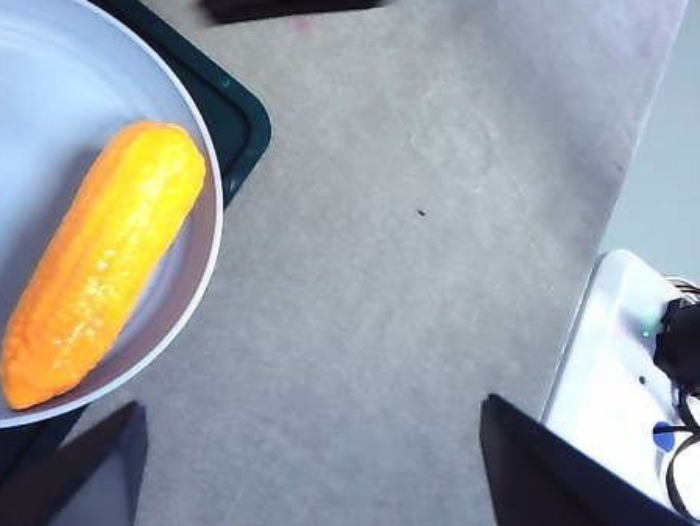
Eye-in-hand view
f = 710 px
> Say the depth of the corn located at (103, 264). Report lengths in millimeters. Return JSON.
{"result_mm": 287}
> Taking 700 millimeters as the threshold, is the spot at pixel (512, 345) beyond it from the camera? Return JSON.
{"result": false}
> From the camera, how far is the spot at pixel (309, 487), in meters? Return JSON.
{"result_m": 0.354}
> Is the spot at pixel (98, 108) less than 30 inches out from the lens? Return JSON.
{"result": true}
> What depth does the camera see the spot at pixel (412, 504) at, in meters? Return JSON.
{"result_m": 0.380}
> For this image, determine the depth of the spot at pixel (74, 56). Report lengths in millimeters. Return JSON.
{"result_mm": 339}
